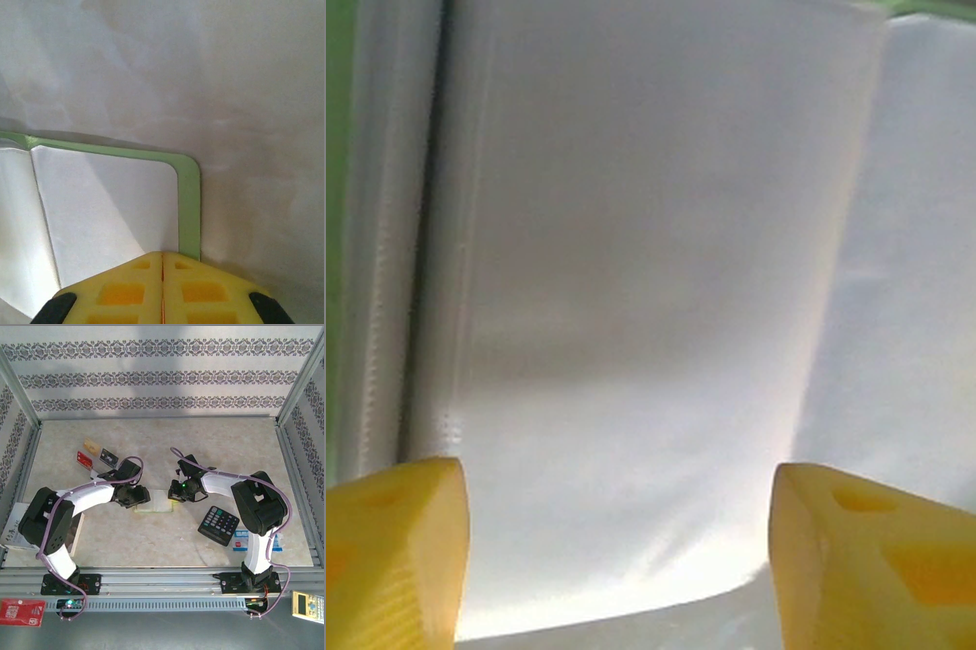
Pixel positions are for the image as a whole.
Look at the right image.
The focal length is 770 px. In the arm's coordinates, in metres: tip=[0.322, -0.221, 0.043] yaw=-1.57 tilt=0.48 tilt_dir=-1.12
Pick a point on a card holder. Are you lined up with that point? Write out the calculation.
Card holder: pixel (646, 275)
Going straight down, the gripper lands at: (573, 440)
Gap right in the picture ≈ 0.010 m
Gap up in the picture ≈ 0.023 m
Picture right, in the arm's axes = (cos(yaw), sin(yaw)) = (cos(-1.57), sin(-1.57)) = (0.001, -1.000)
Picture up, in the arm's axes = (-sin(yaw), cos(yaw)) = (1.000, 0.001)
Move = gap right × picture right + gap up × picture up = 0.010 × (0.001, -1.000) + 0.023 × (1.000, 0.001) = (0.023, -0.010) m
Target = tip + move = (0.322, -0.221) + (0.023, -0.010) = (0.345, -0.231) m
Length of the move = √(0.023² + (-0.010)²) = 0.025 m
Lined up (within 0.02 m)? 0.025 ≥ 0.02, so no
